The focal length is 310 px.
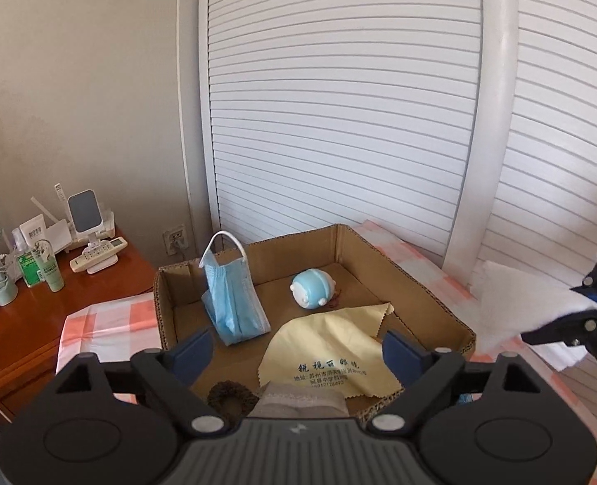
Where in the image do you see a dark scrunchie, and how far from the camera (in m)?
[229, 396], 0.238 m

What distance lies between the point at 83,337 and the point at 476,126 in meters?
0.587

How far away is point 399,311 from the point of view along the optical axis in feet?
1.097

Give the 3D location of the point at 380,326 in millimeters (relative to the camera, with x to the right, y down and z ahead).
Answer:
(91, 93, 324)

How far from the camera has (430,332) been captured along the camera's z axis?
289 mm

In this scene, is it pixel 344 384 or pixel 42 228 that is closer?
pixel 344 384

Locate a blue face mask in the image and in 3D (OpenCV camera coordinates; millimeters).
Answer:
[235, 301], at (-61, 58, 294)

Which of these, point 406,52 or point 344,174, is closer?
point 406,52

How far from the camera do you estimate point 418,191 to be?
1.604 feet

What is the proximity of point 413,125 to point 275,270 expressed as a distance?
31.6 centimetres

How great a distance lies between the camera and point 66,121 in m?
0.571

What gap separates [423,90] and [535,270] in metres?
0.320

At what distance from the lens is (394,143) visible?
0.486 metres

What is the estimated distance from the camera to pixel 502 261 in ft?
1.270

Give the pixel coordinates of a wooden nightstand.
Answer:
(21, 314)

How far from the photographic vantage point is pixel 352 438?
0.051m

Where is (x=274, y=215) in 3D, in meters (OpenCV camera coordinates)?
(-0.061, -0.069, 0.784)

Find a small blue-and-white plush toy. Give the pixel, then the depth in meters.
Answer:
(314, 289), 0.336 meters

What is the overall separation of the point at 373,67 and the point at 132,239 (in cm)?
80.4

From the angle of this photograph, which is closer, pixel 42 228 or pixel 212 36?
pixel 42 228

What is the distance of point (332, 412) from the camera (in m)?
0.202

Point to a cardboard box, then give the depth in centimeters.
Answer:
[422,292], 29.3 centimeters

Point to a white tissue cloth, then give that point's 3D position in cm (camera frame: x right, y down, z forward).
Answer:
(516, 301), at (12.2, 3.1, 13.7)
